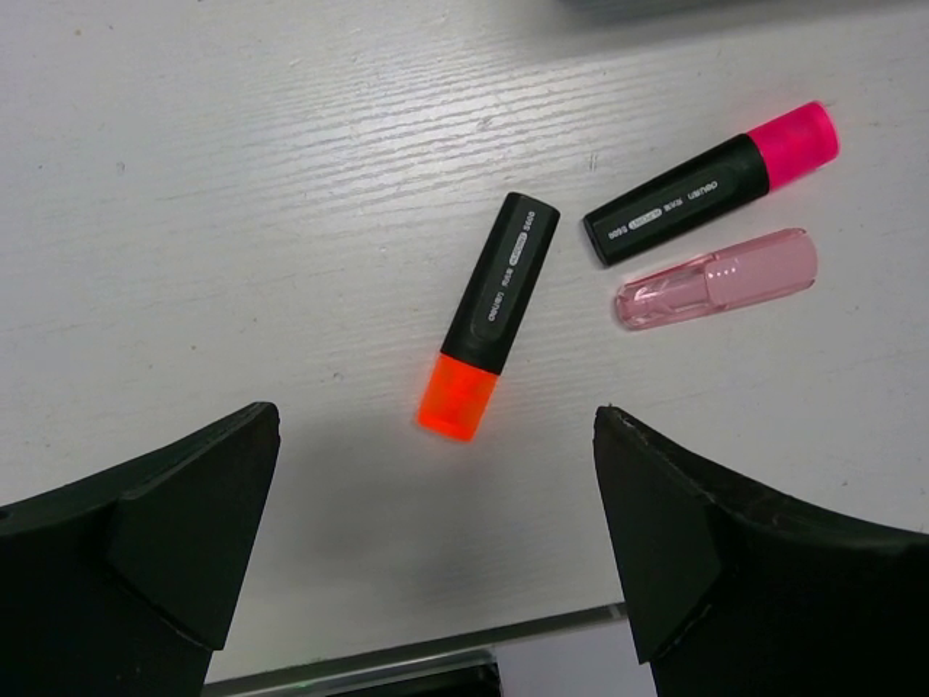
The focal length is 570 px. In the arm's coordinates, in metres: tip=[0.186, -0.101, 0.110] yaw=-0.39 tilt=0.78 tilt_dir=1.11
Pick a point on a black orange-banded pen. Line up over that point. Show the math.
Black orange-banded pen: pixel (485, 325)
Going straight down, the gripper lands at: (425, 368)
Offset right in the picture ~ 0.025 m
Offset up in the picture ~ 0.019 m
Picture right, in the arm's axes = (cos(yaw), sin(yaw)) = (cos(-0.39), sin(-0.39)) = (0.925, -0.380)
Picture up, in the arm's axes = (-sin(yaw), cos(yaw)) = (0.380, 0.925)
Move = offset right * picture right + offset up * picture up = 0.025 * (0.925, -0.380) + 0.019 * (0.380, 0.925) = (0.030, 0.008) m
Target = tip + move = (0.186, -0.101) + (0.030, 0.008) = (0.216, -0.093) m
Distance to move = sqrt(0.030**2 + 0.008**2) = 0.031 m
Lined up before the move (within 0.02 m)? 0.031 >= 0.02, so no
